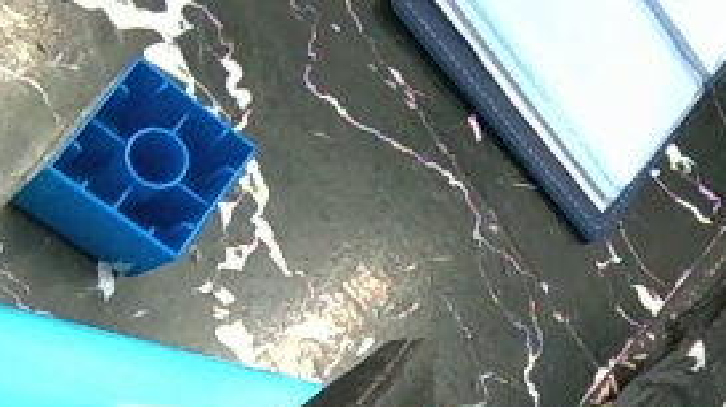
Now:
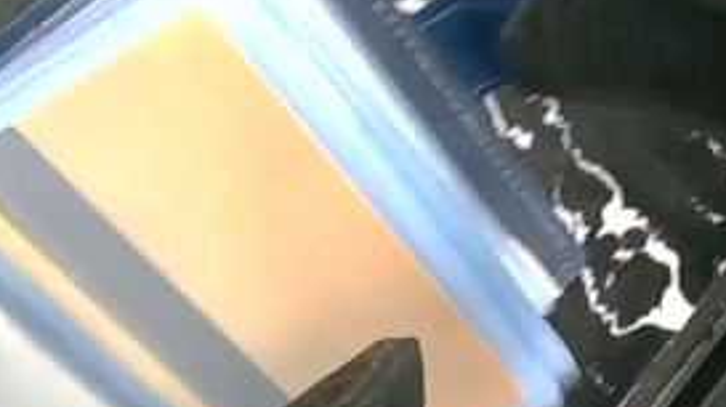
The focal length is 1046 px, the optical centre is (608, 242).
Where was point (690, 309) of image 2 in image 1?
out of view
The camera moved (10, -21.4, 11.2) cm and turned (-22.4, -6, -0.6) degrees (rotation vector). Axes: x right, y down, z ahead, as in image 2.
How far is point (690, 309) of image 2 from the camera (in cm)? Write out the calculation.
Same point in image 1: out of view, so can't triangulate
Depth ≈ 25.5 cm
